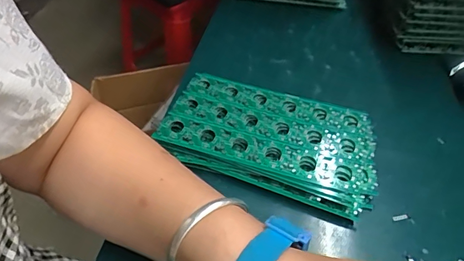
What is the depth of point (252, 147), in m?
0.394
